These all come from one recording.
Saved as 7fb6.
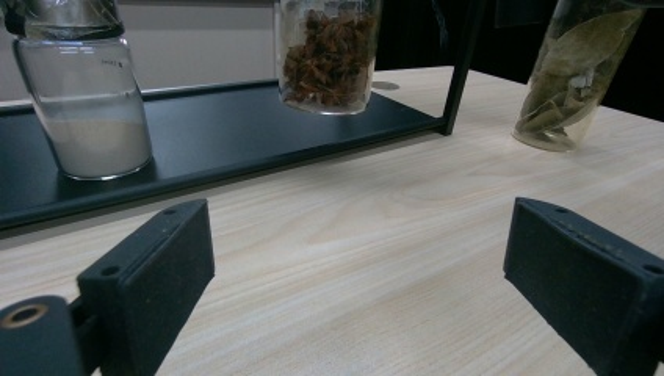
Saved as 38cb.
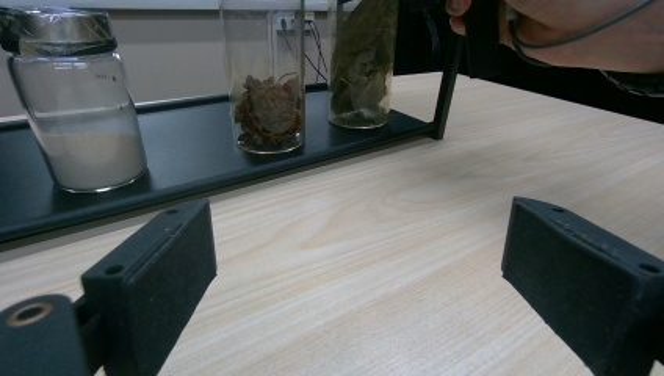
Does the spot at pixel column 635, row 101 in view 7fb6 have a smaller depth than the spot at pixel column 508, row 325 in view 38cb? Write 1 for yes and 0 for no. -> 0
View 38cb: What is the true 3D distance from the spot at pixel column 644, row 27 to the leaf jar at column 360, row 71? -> roughly 197 millimeters
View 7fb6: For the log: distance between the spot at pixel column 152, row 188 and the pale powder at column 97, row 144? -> roughly 44 millimeters
